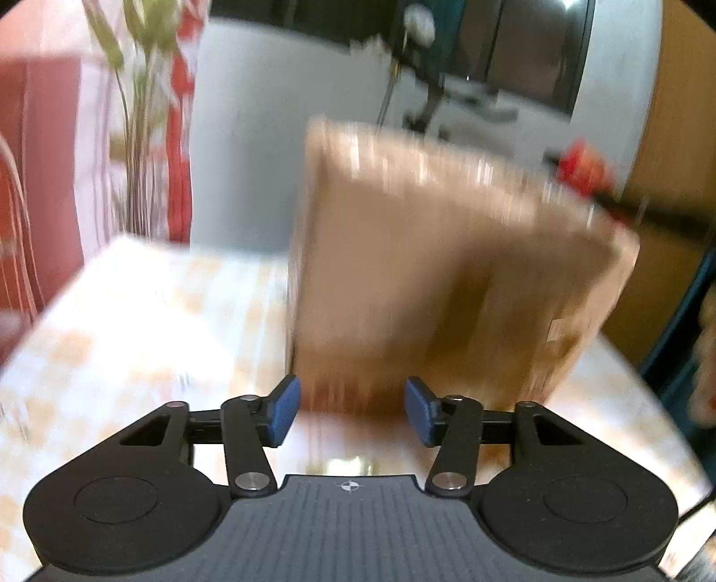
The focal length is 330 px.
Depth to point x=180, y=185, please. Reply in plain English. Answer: I'd say 67.6 cm.
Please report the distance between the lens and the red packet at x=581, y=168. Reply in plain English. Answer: Maybe 15.6 cm.
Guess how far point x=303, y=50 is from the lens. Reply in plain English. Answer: Its depth is about 99.8 cm.
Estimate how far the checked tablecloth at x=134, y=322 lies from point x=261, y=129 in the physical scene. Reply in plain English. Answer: Around 100.2 cm.
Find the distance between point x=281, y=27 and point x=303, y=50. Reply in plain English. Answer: The distance is about 14.1 cm.
